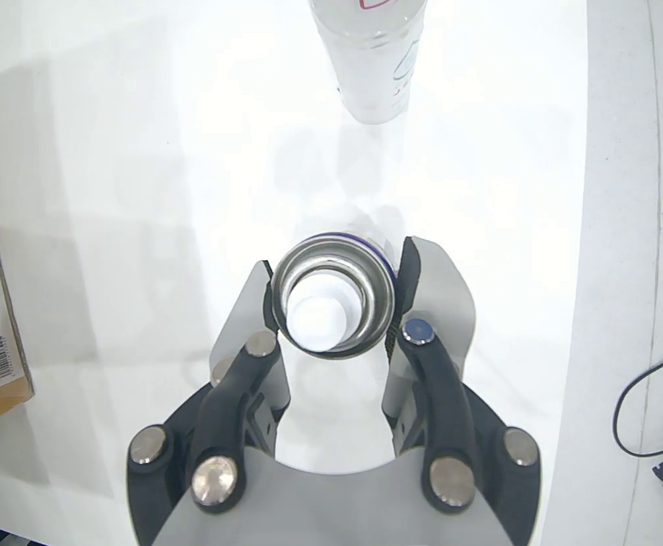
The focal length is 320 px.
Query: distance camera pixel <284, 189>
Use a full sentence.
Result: From where the picture was taken, pixel <284, 189> is about 0.201 metres away.
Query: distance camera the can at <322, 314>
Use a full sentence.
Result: From where the picture was taken, the can at <322, 314> is about 0.086 metres away.
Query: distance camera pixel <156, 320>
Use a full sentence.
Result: From where the picture was taken, pixel <156, 320> is about 0.240 metres away.
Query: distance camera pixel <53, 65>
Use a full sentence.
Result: From where the picture was taken, pixel <53, 65> is about 0.214 metres away.
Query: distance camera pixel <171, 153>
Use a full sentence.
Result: From where the picture was taken, pixel <171, 153> is about 0.210 metres away.
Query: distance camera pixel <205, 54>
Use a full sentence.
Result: From where the picture was taken, pixel <205, 54> is about 0.192 metres away.
